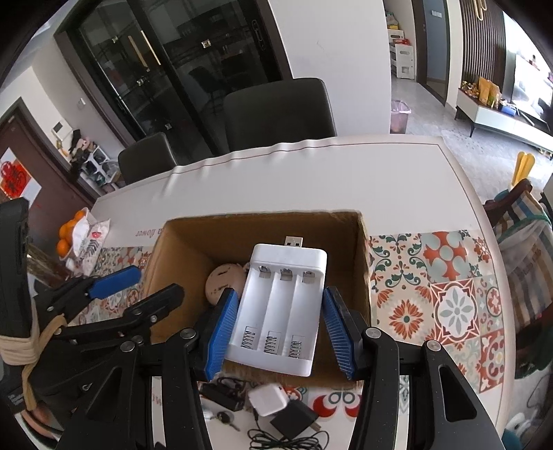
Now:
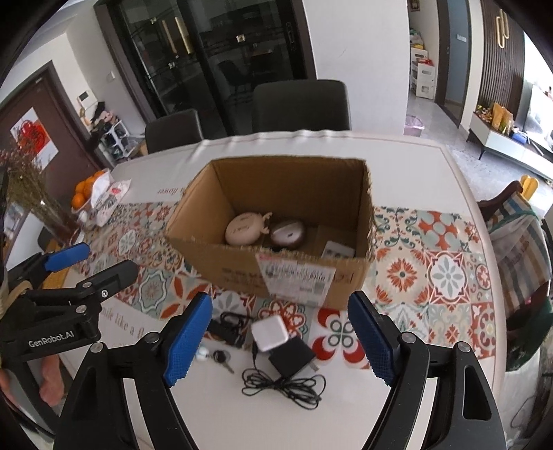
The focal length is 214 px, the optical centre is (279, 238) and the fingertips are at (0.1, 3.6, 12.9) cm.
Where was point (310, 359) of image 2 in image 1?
[311, 422]
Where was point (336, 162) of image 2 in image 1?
[320, 216]
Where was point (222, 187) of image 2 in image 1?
[190, 244]
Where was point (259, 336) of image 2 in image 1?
[257, 404]
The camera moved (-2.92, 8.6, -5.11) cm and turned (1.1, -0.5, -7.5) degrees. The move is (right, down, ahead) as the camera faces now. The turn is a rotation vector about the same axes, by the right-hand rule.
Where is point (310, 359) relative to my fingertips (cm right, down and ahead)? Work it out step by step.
In image 1: (311, 422)
Lens distortion: too large to triangulate
Depth by eye ≈ 23.7 cm
Right of the camera ≈ 3.9 cm
Down from the camera ≈ 15.3 cm
From the fingertips = (right, down, depth) - fingertips = (3.9, 15.3, 23.7) - (0.1, 3.6, 12.9) = (3.8, 11.7, 10.8) cm
Would the fingertips close on that exact spot? no
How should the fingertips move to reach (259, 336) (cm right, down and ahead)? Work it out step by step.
In image 1: (257, 404)
Lens distortion: too large to triangulate
Depth by eye ≈ 26.8 cm
Right of the camera ≈ -2.8 cm
Down from the camera ≈ 13.3 cm
From the fingertips = (right, down, depth) - fingertips = (-2.8, 13.3, 26.8) - (0.1, 3.6, 12.9) = (-2.9, 9.7, 13.9) cm
Would the fingertips close on that exact spot? no
